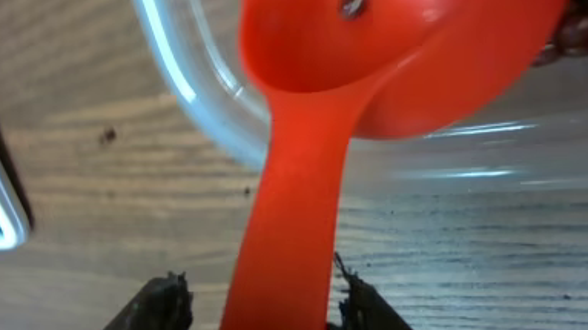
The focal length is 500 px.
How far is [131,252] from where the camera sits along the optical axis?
0.809 ft

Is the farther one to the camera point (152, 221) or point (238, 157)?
point (152, 221)

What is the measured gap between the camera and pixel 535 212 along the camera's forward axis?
16.2cm

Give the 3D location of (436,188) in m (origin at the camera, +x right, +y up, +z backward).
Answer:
(0.048, -0.007, -0.172)

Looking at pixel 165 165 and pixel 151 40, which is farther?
pixel 165 165

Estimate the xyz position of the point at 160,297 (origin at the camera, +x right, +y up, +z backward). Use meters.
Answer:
(-0.022, -0.022, -0.083)

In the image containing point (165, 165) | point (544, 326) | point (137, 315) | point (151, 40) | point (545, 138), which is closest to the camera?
point (137, 315)

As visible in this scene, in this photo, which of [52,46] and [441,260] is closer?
[441,260]

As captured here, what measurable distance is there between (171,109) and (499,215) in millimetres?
130

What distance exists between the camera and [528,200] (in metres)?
0.16

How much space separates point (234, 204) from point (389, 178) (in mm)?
68

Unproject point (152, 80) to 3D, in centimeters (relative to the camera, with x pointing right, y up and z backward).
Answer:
(-5.9, 3.5, -20.3)

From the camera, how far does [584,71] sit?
142 millimetres

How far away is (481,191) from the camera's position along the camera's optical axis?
16.6cm

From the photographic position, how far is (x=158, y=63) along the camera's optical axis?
19.9 centimetres

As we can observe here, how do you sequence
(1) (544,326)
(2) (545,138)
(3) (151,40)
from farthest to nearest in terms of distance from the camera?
(3) (151,40)
(1) (544,326)
(2) (545,138)

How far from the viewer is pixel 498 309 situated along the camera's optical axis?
0.18 meters

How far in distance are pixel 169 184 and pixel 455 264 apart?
0.12 metres

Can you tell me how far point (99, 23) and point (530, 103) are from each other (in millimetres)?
168

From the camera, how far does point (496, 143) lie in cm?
15.8

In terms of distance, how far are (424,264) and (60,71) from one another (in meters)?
0.18

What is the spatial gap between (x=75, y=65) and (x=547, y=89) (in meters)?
0.19

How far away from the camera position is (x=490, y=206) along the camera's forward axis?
0.17 m
